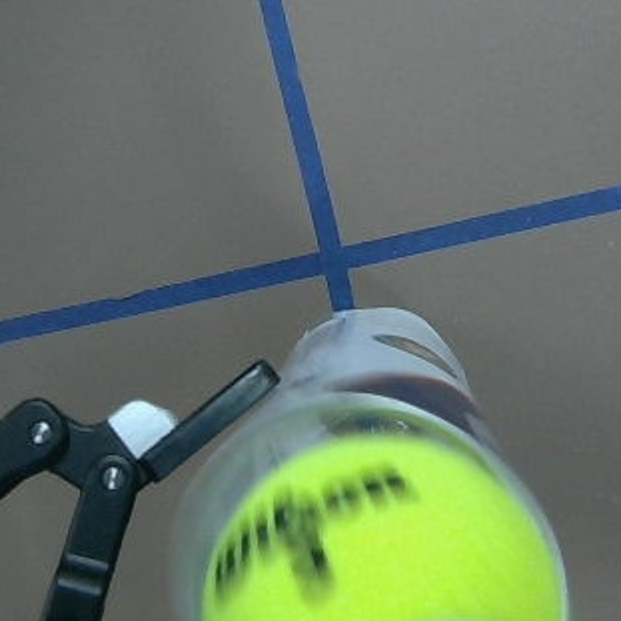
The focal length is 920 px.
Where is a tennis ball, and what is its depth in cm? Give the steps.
Location: (382, 552)
Endpoints: (216, 553), (556, 553)
Apparent size = 556 - 216 = 340 px
Real size ≈ 5.4 cm
Distance from the camera = focal length · real size / apparent size = 920 · 5.4 / 340 = 14.6 cm
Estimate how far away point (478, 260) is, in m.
0.396
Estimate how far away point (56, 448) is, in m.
0.207
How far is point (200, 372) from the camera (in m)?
0.412
